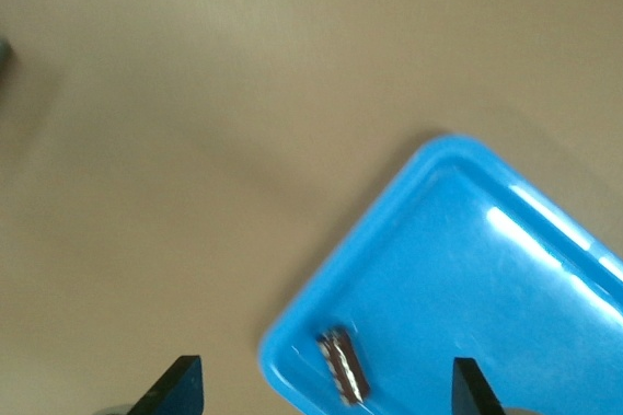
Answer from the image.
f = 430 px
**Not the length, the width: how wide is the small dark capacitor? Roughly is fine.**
1in

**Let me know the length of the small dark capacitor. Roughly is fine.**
3in

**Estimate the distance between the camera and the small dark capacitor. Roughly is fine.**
14in

